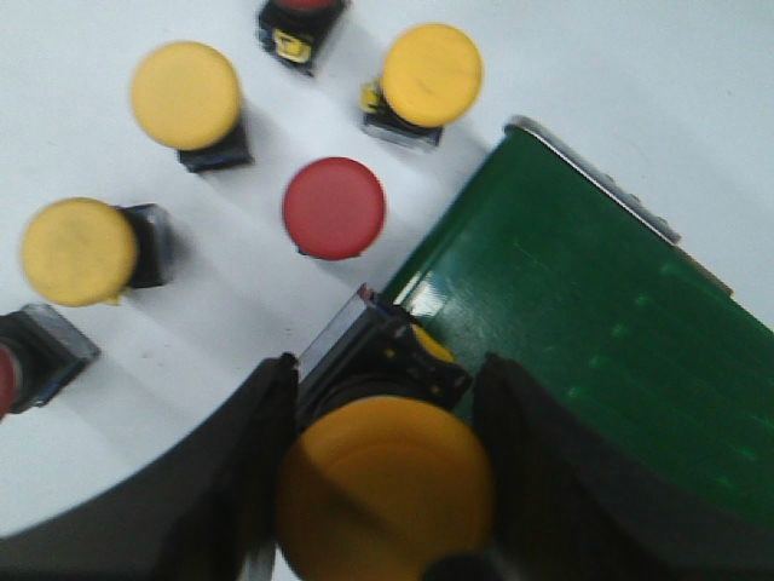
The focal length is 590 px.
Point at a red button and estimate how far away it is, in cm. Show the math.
Pixel: (334, 199)
Edges: (283, 208), (385, 208)
Size in the image = 385 - 283 = 102 px
Physical size ~ 3.7 cm
Distance = focal length * physical size / size in the image = 590 * 3.7 / 102 = 21.4 cm
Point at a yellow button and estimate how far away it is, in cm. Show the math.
Pixel: (186, 97)
Edges: (132, 95), (240, 95)
Size in the image = 240 - 132 = 108 px
Physical size ~ 3.6 cm
Distance = focal length * physical size / size in the image = 590 * 3.6 / 108 = 19.7 cm
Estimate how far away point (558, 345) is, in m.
0.229
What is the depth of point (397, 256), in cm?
29.2
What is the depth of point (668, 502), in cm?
7.2
